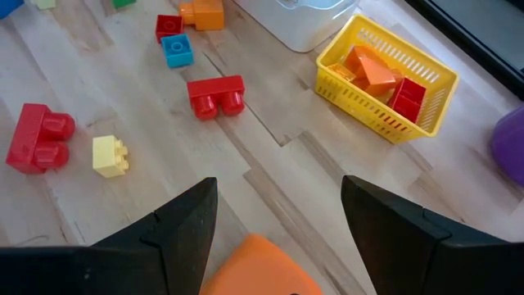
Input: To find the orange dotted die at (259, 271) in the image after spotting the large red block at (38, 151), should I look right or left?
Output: right
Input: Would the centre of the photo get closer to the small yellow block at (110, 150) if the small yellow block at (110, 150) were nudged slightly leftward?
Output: no
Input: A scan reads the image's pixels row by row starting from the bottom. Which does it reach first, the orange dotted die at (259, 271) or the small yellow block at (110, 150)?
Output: the orange dotted die
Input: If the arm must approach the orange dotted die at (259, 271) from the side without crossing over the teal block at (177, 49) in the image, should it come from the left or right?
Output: right
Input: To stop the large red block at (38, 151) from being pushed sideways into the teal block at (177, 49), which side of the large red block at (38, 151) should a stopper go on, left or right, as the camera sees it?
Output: right
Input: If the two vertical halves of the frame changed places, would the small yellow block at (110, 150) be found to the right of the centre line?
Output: yes
